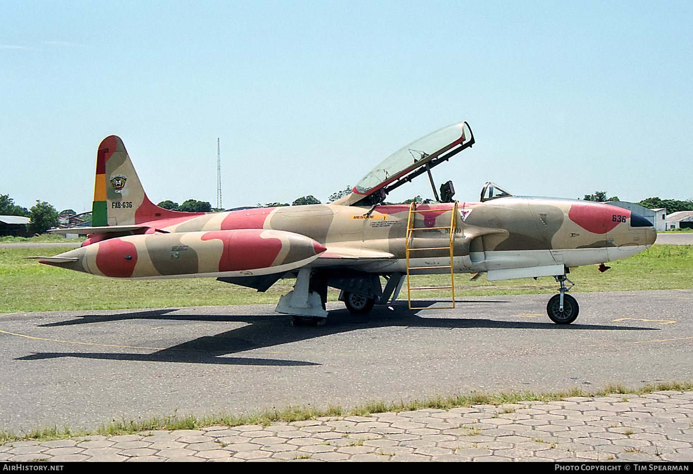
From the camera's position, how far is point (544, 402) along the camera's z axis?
628cm

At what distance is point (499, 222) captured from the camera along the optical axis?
43.6ft

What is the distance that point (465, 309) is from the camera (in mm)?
15281

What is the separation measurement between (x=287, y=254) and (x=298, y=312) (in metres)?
2.44

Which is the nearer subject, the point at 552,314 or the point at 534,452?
the point at 534,452

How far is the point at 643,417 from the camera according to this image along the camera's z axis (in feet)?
18.4

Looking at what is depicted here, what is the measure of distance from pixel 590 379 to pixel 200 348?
651 centimetres

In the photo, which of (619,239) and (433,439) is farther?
(619,239)

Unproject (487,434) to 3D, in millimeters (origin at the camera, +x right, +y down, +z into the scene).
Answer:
(1182, 1663, 5230)

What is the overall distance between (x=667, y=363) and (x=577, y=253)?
4.53 metres

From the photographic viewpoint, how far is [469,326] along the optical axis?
12516 millimetres

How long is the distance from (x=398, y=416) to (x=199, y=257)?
625 centimetres

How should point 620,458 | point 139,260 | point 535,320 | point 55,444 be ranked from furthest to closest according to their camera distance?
point 535,320
point 139,260
point 55,444
point 620,458

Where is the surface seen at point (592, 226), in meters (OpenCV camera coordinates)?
(5.04, -0.21, 12.72)

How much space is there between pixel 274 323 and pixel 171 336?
7.80 feet

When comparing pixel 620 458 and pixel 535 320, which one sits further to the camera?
pixel 535 320

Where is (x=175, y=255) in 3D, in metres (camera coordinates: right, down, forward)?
(-3.08, 0.34, 11.20)

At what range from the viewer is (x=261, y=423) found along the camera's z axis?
584 centimetres

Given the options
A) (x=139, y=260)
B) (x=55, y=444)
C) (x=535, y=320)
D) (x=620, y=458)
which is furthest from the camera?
(x=535, y=320)

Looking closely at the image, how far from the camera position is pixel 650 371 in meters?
8.11

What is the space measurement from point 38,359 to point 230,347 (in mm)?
3135

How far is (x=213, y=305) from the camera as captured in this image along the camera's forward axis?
58.7ft

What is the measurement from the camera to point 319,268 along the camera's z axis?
1379cm
